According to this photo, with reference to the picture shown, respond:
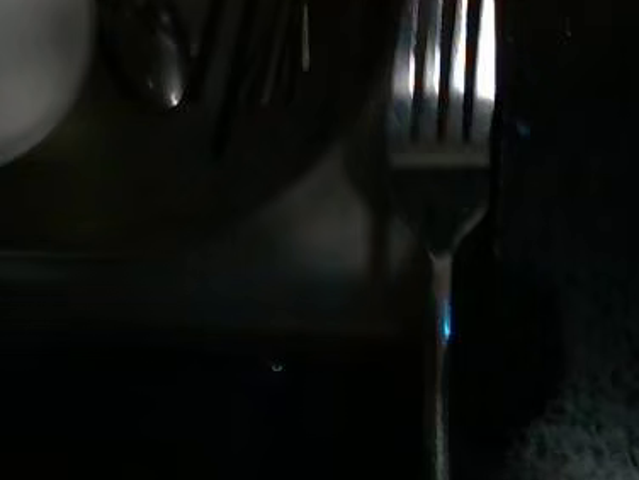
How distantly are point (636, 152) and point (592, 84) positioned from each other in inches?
1.14

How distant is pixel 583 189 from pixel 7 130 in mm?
293

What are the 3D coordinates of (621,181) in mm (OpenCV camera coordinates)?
(103, -20, 224)

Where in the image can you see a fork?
(441,82)

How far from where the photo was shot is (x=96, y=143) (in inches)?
15.33

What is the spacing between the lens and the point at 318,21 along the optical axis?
0.389 m

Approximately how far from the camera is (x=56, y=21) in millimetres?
380

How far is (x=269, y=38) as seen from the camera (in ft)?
1.286

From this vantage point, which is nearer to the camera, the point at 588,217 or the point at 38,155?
the point at 588,217

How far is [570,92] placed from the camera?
0.235m

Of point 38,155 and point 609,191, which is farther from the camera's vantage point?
point 38,155

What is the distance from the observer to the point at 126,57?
1.302 ft

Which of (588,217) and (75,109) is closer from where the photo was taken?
(588,217)

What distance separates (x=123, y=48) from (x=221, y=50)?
0.180 feet

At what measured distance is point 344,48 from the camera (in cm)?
38.1

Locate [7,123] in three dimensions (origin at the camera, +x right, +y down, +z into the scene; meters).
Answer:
(-0.160, -0.060, 0.375)

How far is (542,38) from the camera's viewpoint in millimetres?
244

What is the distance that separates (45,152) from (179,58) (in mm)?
88
